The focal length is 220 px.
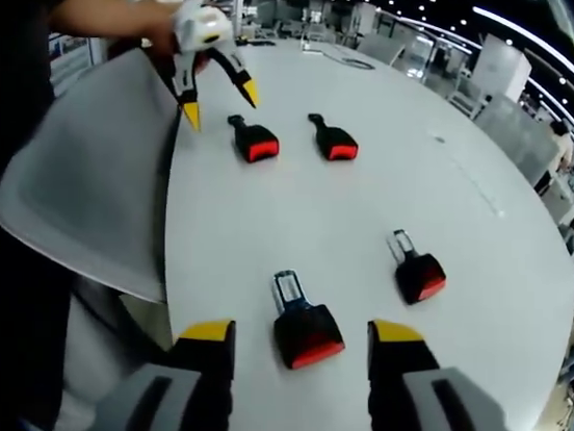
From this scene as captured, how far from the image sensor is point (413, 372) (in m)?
0.055

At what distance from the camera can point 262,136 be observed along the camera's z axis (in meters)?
0.298

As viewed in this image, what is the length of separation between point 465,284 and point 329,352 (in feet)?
0.701

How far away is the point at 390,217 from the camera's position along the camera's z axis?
267 mm

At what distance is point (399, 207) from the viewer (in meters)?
0.280

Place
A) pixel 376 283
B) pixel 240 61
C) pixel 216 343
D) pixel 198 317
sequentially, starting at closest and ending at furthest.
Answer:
pixel 216 343
pixel 198 317
pixel 376 283
pixel 240 61

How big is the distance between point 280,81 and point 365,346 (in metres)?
0.643

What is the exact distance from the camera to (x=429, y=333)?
173 millimetres

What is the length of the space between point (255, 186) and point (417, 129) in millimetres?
458

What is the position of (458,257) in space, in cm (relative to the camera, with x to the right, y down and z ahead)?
(23.8, 5.6, 23.5)

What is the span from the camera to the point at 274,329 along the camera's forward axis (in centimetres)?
17.5

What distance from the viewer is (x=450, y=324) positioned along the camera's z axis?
178mm

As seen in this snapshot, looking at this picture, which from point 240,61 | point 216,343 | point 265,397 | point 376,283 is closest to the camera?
point 216,343

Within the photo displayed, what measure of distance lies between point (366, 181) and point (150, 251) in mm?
300

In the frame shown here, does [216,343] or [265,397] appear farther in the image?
[265,397]

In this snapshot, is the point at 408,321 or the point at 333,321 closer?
the point at 333,321

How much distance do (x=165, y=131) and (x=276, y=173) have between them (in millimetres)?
247

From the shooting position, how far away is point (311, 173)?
0.303 m

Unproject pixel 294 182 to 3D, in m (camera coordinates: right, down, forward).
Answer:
(0.010, -0.043, 0.288)

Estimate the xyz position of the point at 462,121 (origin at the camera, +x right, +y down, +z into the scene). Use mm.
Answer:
(741, -415, 652)

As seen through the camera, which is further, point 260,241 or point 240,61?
point 240,61

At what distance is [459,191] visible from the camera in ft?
1.078

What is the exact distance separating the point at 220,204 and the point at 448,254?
1.005 ft
